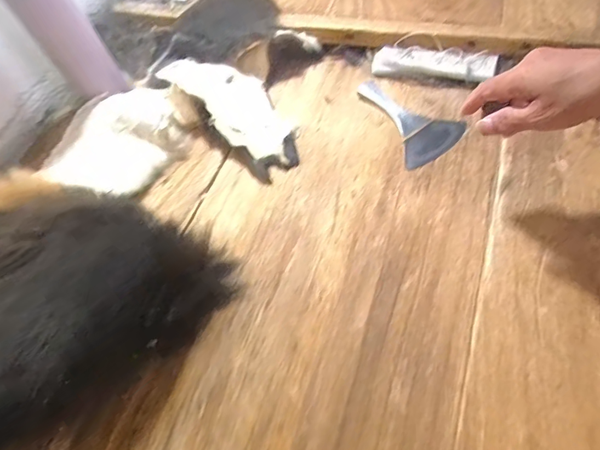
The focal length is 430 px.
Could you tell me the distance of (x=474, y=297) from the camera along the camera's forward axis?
1.285ft

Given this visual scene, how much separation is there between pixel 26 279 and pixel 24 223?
0.203ft

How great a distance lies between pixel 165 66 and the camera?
61.1 cm

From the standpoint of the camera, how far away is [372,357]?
0.375 m

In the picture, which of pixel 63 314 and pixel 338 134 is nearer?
pixel 63 314

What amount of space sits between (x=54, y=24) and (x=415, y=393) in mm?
551

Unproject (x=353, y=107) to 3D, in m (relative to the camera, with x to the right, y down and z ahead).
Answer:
(0.068, -0.149, 0.539)

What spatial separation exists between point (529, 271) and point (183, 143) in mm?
408

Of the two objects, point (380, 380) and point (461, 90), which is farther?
point (461, 90)

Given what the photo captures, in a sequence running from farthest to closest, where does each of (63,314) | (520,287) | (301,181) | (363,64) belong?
(363,64), (301,181), (520,287), (63,314)

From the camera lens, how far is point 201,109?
21.06 inches

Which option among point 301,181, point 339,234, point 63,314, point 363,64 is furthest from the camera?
point 363,64

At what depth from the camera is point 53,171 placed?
1.893 ft

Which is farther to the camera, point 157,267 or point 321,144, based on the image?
point 321,144

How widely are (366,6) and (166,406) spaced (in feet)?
1.777

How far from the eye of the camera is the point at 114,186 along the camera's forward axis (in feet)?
2.026

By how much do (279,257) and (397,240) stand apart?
12.2cm

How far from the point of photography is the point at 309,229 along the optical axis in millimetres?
457

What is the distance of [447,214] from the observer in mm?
438

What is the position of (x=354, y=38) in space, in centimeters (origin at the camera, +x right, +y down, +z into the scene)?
(7.2, -24.4, 55.7)

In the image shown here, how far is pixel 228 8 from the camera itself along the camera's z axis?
2.024ft

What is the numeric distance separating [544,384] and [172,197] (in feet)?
1.387

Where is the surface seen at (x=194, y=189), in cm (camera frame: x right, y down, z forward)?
(-12.5, -4.2, 52.4)
